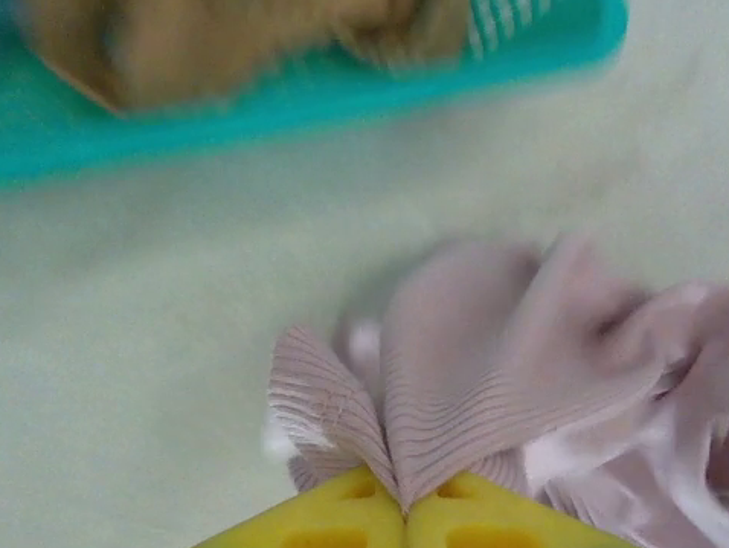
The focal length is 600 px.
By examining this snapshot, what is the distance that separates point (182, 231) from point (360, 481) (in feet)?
0.82

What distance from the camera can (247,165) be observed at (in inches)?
12.67

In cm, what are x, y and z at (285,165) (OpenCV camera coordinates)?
(-4.2, -5.9, 32.7)

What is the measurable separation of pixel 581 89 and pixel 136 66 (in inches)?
10.59

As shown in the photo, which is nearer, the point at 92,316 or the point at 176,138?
the point at 176,138

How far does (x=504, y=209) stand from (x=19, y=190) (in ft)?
0.84

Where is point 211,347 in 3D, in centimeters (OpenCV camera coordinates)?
(-7.7, 3.7, 30.7)

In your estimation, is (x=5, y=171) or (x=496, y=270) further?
(x=496, y=270)

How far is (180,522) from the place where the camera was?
0.966 ft

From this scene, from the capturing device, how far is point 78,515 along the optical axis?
11.19 inches

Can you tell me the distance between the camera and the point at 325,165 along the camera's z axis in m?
0.33

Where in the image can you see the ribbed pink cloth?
(439,396)

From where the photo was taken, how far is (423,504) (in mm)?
75

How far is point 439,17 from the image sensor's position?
30.8cm

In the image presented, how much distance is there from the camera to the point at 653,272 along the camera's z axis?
14.92 inches

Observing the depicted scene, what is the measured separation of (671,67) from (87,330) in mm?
401

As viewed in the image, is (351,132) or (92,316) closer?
(92,316)

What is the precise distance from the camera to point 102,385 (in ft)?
0.96
